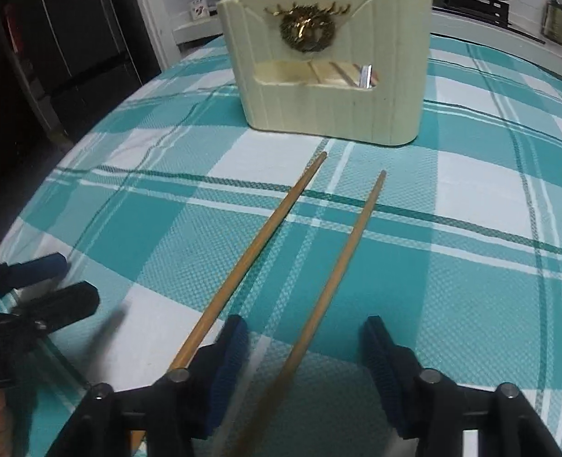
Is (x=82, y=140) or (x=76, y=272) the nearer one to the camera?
(x=76, y=272)

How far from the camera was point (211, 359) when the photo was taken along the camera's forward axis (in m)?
0.088

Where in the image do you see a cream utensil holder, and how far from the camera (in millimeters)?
[331, 63], 167 millimeters

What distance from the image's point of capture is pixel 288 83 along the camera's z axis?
19.5cm

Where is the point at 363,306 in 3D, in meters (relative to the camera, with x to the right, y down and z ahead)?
(0.040, 0.038, 0.129)

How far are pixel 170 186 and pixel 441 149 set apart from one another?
0.222 m

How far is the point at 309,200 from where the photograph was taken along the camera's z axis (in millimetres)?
179

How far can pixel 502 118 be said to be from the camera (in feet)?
0.709

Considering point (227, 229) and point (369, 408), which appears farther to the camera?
point (227, 229)

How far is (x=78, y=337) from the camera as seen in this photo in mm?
145

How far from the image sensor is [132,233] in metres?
0.193

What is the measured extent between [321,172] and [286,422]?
0.157 meters

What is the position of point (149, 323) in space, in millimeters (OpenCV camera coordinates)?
(-77, 53, 144)

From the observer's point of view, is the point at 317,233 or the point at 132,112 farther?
the point at 132,112

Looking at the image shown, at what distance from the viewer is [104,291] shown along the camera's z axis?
6.50 inches

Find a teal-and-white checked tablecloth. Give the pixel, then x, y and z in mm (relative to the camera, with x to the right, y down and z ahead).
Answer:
(513, 214), at (158, -13, 144)

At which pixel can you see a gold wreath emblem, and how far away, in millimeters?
(308, 25), 148 millimeters

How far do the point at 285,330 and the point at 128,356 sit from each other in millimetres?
94

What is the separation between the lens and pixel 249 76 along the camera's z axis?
0.202 m

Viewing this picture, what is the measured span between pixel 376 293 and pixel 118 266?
0.559 ft
